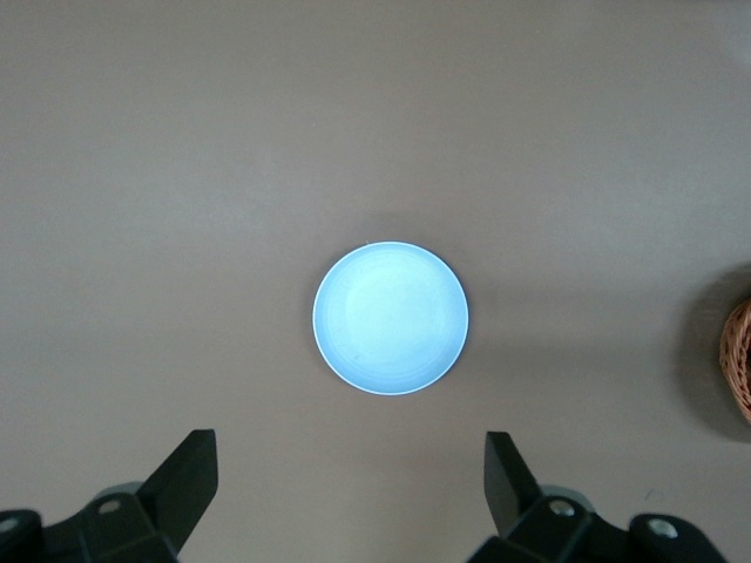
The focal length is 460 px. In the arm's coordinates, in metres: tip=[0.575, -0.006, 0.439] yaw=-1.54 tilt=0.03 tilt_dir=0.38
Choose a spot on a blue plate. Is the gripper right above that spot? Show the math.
Blue plate: pixel (390, 310)
Where the gripper would land: (376, 315)
Offset right in the image ~ 0.019 m
Offset up in the image ~ 0.006 m
Image right, in the arm's axes = (cos(yaw), sin(yaw)) = (cos(-1.54), sin(-1.54)) = (0.031, -1.000)
Image up, in the arm's axes = (-sin(yaw), cos(yaw)) = (1.000, 0.031)
Move = offset right * image right + offset up * image up = 0.019 * (0.031, -1.000) + 0.006 * (1.000, 0.031) = (0.007, -0.019) m
Target = tip + move = (0.575, -0.006) + (0.007, -0.019) = (0.582, -0.025) m
Distance to move = sqrt(0.007**2 + (-0.019)**2) = 0.02025 m
Lined up (within 0.02 m)? 0.02025 >= 0.02, so no
